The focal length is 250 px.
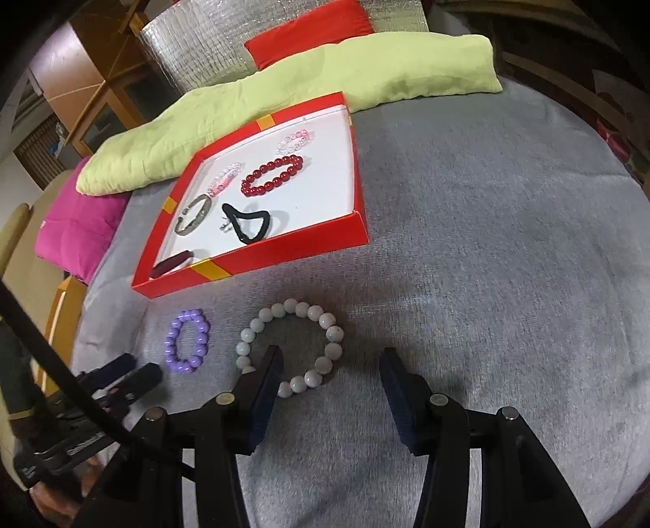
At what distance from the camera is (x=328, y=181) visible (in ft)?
0.683

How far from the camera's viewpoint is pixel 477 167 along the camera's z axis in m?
0.175

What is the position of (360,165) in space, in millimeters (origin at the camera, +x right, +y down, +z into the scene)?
(30, -115, 217)

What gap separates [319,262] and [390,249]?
1.93 inches

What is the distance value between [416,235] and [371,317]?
6.5cm

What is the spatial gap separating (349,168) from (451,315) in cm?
15.6

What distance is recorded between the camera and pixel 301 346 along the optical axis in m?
0.146

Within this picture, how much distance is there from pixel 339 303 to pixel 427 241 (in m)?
0.071

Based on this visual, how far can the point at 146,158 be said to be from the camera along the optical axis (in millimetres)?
320

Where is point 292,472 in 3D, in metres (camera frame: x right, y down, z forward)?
(-0.021, 0.105, 0.111)

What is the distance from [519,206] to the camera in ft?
0.474

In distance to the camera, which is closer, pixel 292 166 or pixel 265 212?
pixel 265 212

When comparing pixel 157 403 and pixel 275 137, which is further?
pixel 275 137

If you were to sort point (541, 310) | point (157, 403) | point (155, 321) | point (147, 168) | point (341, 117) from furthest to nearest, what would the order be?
1. point (147, 168)
2. point (341, 117)
3. point (155, 321)
4. point (157, 403)
5. point (541, 310)

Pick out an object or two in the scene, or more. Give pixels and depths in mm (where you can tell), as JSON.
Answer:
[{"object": "grey cushion", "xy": [487, 264], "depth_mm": 133}, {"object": "white bracelet", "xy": [291, 349]}]

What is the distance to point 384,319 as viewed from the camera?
0.138 m

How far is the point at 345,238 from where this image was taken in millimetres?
161

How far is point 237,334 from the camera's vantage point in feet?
0.546
